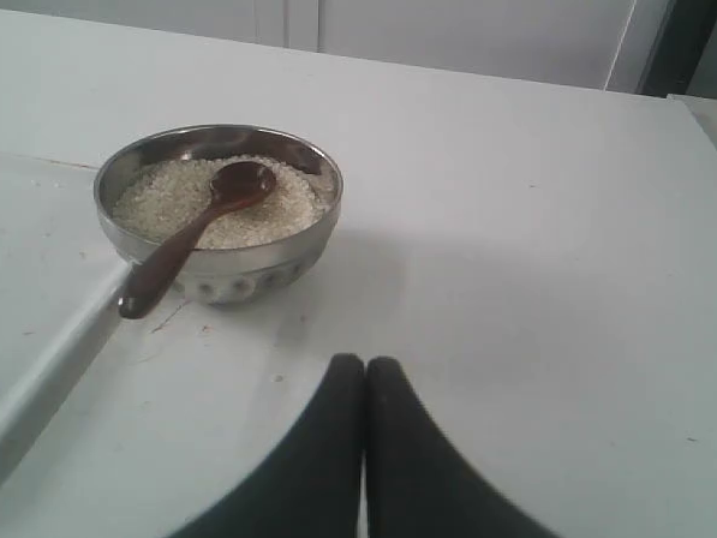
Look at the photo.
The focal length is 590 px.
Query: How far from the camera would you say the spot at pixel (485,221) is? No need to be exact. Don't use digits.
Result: Forty-six centimetres
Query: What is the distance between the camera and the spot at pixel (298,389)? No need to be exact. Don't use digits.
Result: Thirty-two centimetres
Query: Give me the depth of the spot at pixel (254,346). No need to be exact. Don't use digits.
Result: Thirty-five centimetres
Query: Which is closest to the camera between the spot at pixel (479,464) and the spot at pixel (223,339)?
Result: The spot at pixel (479,464)
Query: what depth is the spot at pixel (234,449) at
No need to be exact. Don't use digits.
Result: Twenty-nine centimetres
